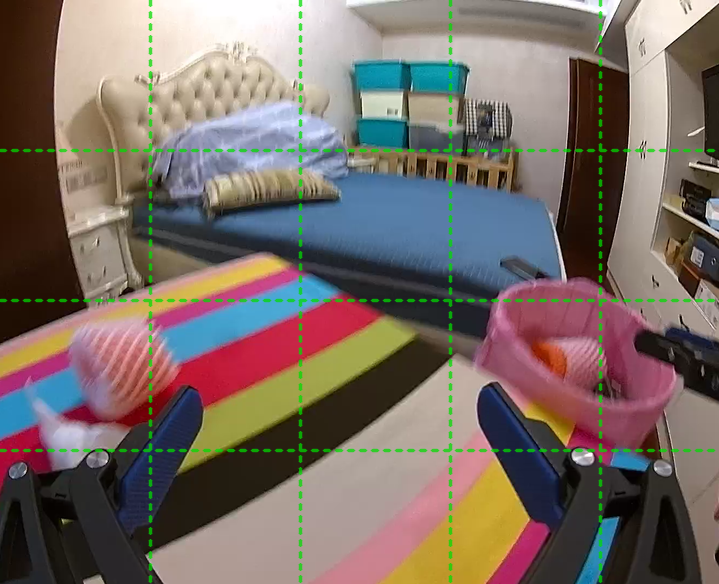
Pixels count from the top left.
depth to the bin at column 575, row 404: 0.2 m
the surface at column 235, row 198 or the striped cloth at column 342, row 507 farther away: the surface at column 235, row 198
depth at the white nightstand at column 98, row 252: 1.2 m
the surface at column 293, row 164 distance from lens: 1.8 m
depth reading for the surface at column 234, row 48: 1.8 m
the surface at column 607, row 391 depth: 0.3 m
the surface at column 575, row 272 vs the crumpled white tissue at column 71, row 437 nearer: the crumpled white tissue at column 71, row 437
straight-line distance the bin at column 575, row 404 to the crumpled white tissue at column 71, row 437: 0.4 m
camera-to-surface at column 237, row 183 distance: 1.2 m
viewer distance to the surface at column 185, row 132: 1.4 m
